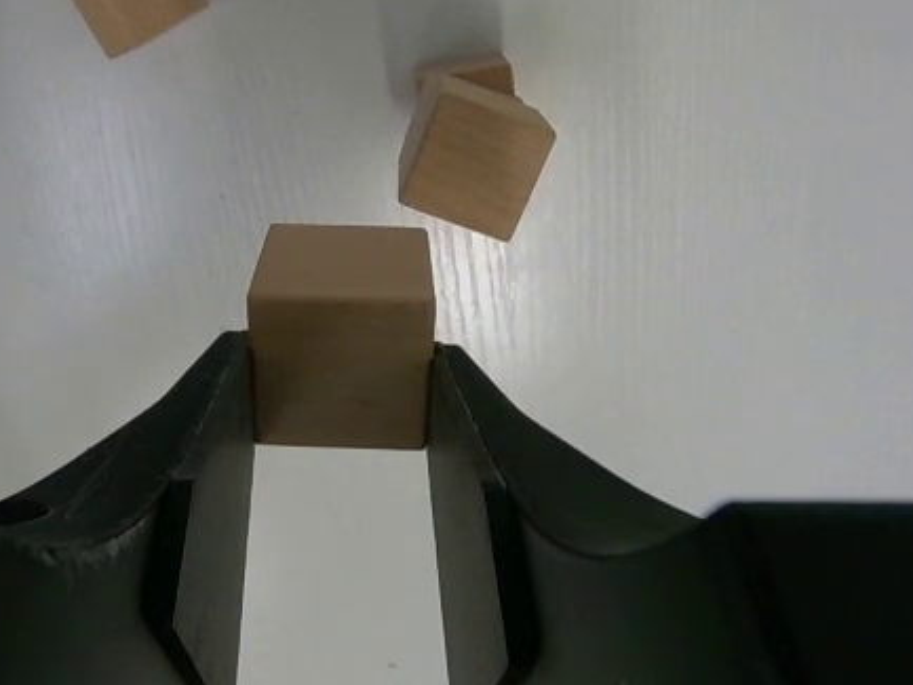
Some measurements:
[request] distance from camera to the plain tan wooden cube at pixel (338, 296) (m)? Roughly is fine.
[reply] 0.13 m.
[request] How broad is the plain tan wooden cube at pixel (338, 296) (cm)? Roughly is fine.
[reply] About 3 cm across.
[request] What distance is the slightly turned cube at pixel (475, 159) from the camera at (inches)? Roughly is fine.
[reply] Around 8 in.
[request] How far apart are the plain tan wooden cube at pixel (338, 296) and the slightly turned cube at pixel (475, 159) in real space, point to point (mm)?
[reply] Approximately 78 mm.
